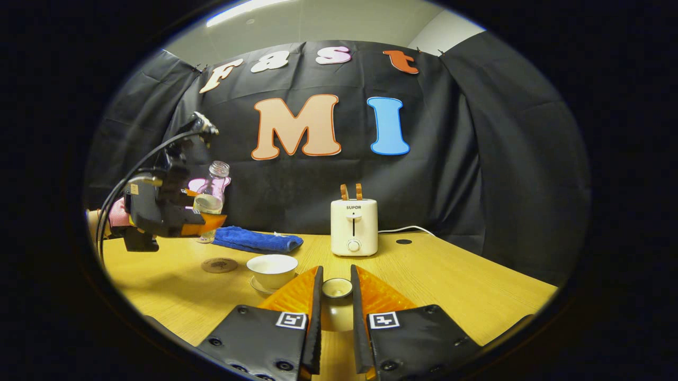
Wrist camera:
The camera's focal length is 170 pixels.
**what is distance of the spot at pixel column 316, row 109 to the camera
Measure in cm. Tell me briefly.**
67.3 cm, roughly.

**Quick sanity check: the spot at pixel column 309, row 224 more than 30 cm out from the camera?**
yes

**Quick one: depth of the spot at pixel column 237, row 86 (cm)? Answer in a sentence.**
The depth is 68.1 cm.

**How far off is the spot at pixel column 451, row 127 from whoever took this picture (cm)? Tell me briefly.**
59.3 cm, roughly.

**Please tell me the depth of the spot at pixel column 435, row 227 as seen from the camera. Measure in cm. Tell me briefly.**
Roughly 63.0 cm from the viewpoint.

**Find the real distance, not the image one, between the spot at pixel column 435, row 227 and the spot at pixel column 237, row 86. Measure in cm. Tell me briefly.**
Around 137.1 cm.

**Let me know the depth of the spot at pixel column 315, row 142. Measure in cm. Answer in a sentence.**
The depth is 68.1 cm.

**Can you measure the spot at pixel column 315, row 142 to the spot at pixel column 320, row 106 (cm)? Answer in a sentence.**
It's about 20.9 cm.

